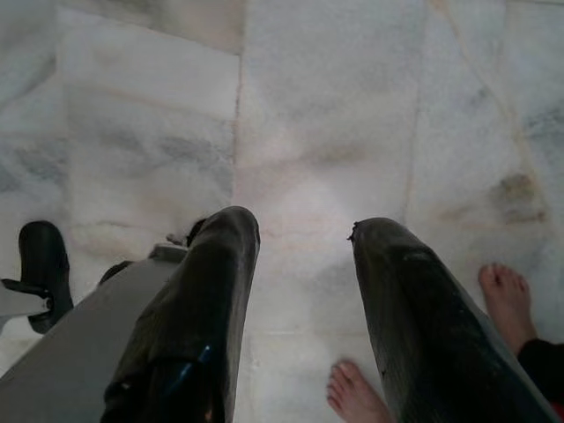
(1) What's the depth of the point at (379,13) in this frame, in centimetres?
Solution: ~64.0 cm
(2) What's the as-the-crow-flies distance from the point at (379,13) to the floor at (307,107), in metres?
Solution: ~0.213 m
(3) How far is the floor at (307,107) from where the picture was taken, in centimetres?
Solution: ~64.4 cm
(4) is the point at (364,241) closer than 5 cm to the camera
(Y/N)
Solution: N
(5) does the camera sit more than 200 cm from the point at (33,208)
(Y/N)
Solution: N
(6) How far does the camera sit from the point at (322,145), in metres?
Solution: ~0.653 m
